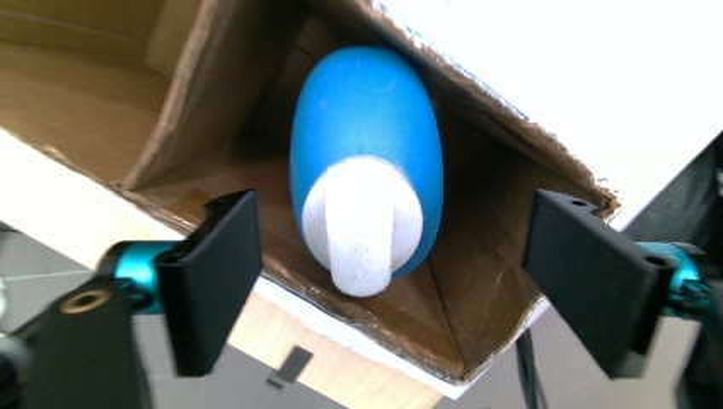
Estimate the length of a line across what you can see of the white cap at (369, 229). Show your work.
Real size: about 3.3 cm
Endpoints: (318, 178), (403, 263)
Size in pixels = sqrt((403 - 318)^2 + (263 - 178)^2) = 120 px
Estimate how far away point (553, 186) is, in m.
0.16
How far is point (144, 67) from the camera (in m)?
0.26
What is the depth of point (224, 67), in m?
0.14
